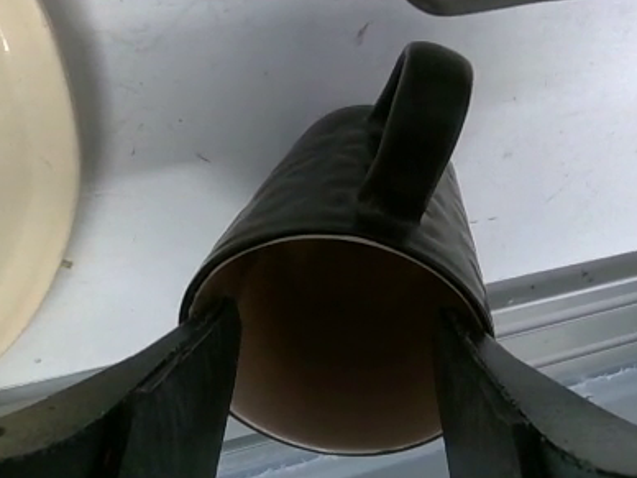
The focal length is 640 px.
What's the length of the vector from the small brown mug at x=358, y=271 to the point at x=212, y=225 in cm? Leave out the unit.
5.3

What's farther from the viewpoint: the point at x=66, y=399 or the point at x=549, y=55?
point at x=549, y=55

What distance separates the point at x=626, y=18 from the camera in cm? Leave out the unit.
20.5

Please give distance of the point at x=416, y=311 from the point at x=549, y=55. (in cm) Leave out the unit.
9.9

Does the small brown mug at x=358, y=271 sit beyond the 40 cm mark from the camera? Reply YES or NO.
NO

Quick one: how much further out is the point at x=46, y=271 than the point at x=388, y=434 in cm? Leave out the unit.
2.8

What's the camera's distance to the point at x=212, y=225 in cm? Leave out the unit.
20.9

Under 20 cm from the camera, the point at x=416, y=311? Reply YES or NO.
YES

